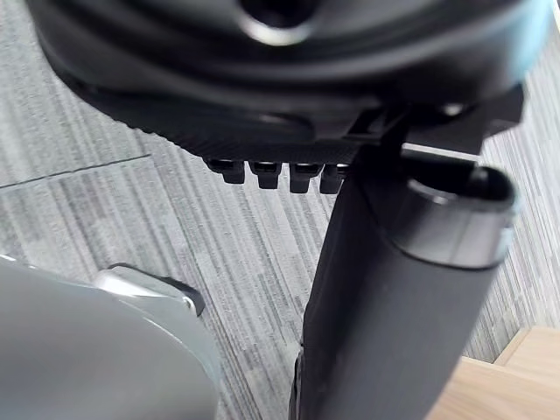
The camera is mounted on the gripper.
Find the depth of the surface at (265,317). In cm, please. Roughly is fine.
62 cm
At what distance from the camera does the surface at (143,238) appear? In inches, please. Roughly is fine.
21 in
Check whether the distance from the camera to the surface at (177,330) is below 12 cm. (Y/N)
N
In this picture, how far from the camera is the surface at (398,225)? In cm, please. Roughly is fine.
5 cm
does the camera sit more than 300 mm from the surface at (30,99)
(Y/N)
Y
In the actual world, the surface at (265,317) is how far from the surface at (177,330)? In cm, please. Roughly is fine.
46 cm
